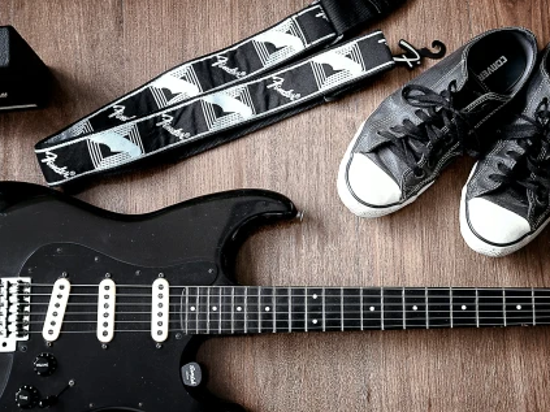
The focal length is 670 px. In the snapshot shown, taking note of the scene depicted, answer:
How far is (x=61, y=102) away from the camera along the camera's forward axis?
1.21 metres

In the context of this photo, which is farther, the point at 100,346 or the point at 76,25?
the point at 76,25

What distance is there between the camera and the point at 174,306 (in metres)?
1.05

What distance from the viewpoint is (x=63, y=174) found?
3.80 feet

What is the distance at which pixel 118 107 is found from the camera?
1188 mm

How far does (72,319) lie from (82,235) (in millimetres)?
127

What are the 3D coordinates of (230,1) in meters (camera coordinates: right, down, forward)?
(-0.08, -0.38, 1.23)

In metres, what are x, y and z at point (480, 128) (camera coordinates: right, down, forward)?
(0.36, -0.13, 1.13)

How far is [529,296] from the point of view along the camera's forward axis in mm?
1052

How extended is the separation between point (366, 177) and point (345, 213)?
89 mm

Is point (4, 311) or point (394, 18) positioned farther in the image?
point (394, 18)

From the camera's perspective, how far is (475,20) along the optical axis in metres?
1.23

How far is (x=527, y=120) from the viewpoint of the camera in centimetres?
109

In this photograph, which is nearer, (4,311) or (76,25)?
(4,311)

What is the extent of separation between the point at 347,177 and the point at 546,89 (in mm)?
363

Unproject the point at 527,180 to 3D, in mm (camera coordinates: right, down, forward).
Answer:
(421, -43, 1092)

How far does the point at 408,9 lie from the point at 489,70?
21 cm

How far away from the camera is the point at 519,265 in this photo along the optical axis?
1158mm

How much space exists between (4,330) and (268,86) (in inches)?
22.8

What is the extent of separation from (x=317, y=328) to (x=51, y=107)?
61 centimetres

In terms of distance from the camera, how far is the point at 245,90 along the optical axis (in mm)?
1186
